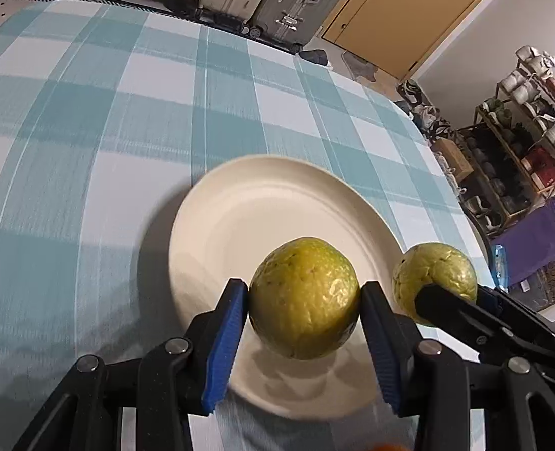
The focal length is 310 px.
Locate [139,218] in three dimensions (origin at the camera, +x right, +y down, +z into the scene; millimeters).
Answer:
(-114, -4, 237)

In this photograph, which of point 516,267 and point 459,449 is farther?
point 516,267

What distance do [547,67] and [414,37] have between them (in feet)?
4.947

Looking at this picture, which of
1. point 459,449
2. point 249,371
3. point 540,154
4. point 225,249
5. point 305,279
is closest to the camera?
point 459,449

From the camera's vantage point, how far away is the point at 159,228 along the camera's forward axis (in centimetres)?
24.2

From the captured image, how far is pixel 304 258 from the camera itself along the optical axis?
0.425 feet

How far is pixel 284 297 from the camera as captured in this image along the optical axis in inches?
4.76

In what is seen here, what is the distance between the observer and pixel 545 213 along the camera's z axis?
4.428 feet

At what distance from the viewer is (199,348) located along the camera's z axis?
8.4 cm

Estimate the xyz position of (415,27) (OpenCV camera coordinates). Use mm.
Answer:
(1330, -1937, 2359)

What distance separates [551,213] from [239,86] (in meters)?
1.910

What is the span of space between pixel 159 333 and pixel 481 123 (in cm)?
251.2

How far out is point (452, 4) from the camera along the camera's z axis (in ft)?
6.808

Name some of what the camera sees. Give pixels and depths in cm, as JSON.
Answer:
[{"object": "cream plate", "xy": [262, 204], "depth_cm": 29.8}, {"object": "blue-and-white checked cloth", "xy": [61, 118], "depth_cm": 23.7}, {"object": "green-yellow citrus fruit", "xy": [304, 297], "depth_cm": 11.9}]

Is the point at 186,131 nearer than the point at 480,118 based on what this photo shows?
Yes

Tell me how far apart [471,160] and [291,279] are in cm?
227.6

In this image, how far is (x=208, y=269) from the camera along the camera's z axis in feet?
0.783

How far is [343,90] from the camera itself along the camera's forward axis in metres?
0.559
